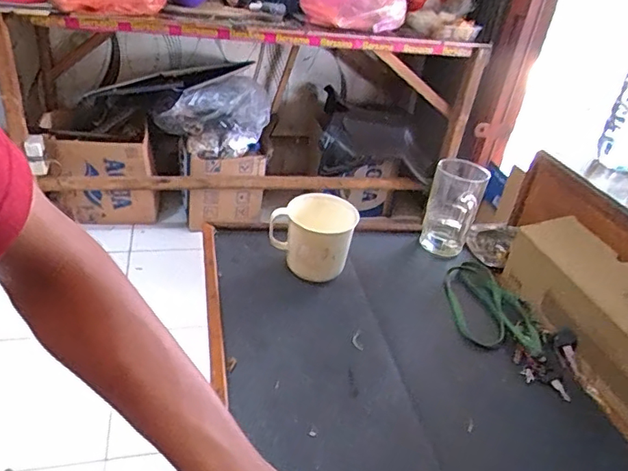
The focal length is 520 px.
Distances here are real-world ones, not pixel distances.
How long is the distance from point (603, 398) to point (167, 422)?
485 mm

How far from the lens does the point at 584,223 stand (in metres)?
0.714

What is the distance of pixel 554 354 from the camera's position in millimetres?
608

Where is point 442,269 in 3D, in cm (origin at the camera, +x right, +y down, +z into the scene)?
(18.2, 4.8, 73.4)

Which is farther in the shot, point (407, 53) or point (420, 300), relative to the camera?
point (407, 53)

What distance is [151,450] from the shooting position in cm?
110.0

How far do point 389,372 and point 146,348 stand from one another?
301mm

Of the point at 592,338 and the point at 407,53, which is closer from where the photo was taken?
the point at 592,338

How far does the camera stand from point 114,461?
1.088 m

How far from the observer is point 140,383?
1.103 ft

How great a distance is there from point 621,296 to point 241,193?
1.350m

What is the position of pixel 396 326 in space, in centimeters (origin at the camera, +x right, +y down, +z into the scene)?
(10.1, 11.2, 63.4)

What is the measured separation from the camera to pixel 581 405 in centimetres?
55.0

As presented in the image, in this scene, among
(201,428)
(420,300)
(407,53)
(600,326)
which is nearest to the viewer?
(201,428)

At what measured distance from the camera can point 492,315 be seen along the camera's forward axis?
65.7 cm

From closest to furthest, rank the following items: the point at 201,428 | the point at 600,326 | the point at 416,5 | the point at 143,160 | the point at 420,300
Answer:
1. the point at 201,428
2. the point at 600,326
3. the point at 420,300
4. the point at 143,160
5. the point at 416,5

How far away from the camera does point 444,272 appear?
727 millimetres

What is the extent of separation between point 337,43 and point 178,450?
4.544 feet

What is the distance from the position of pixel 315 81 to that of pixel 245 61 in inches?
11.55

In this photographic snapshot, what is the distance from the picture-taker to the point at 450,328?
639 mm

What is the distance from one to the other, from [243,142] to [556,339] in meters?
1.388

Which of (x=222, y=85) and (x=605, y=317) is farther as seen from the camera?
(x=222, y=85)

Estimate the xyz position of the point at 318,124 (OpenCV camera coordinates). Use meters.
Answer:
(0.016, -0.433, 2.009)
